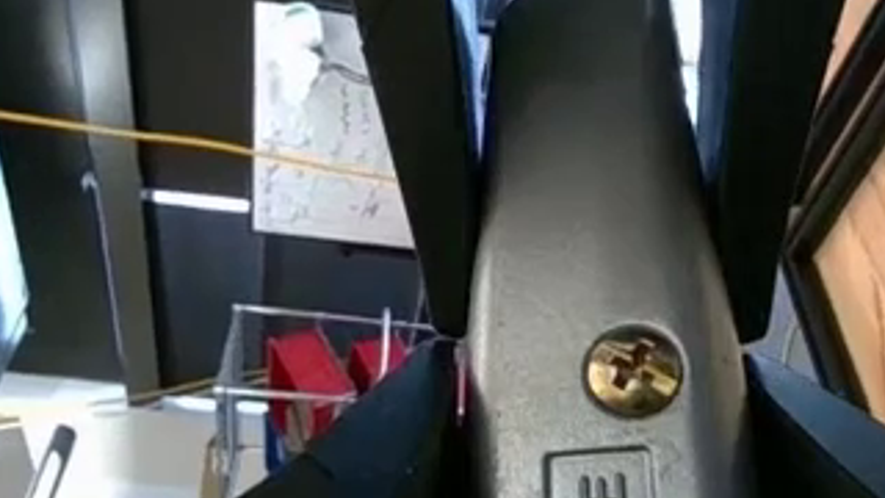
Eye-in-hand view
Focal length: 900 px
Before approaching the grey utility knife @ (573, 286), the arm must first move 0.4 cm left and 1.9 cm up.
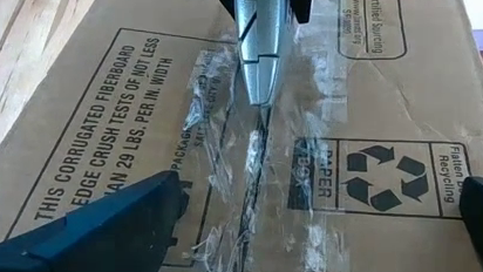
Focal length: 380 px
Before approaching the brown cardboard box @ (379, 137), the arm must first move 2.1 cm right and 0.9 cm up.
